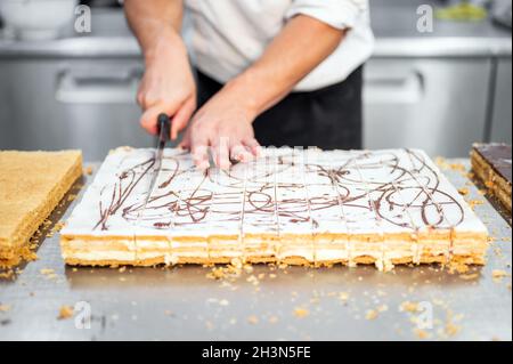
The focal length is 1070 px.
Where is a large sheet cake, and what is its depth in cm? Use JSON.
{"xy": [274, 212], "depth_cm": 145.7}
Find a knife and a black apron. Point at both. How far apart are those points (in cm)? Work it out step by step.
Knife: at (159, 152), depth ~ 163.8 cm
Black apron: at (308, 115), depth ~ 194.8 cm
Difference in the image plane ~ 25.5 cm
Depth difference = 194.8 - 163.8 = 31.0 cm
Total distance = sqrt(difference in the image plane**2 + depth difference**2) = sqrt(25.5**2 + 31.0**2) = 40.1 cm
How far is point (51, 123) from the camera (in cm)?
250.3
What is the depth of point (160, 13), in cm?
189.8
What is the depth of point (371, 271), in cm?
141.2
